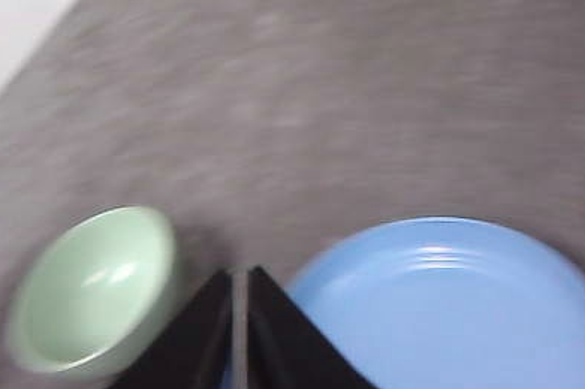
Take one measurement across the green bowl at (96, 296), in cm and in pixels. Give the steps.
Physical size ≈ 14.1 cm
Opposite edges: (27, 367), (170, 224)
Apparent size = √((170 - 27)² + (367 - 224)²) = 202 px
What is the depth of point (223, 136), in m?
0.633
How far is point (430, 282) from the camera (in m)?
0.418
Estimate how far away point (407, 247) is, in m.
0.434
